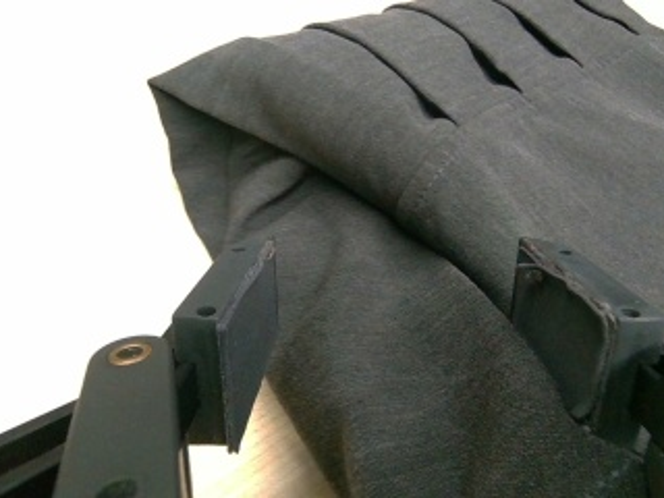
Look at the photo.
**Let me know the depth of pixel (171, 384). Measure in centimeters. Round it. Digits only.**
6

**depth of the cloth located at (542, 156)
Measure in centimeters. Round it. Digits only. Don't guess: give "n/a" if it isn't shown.**
16

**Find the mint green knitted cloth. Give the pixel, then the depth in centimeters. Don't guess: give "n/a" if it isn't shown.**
n/a

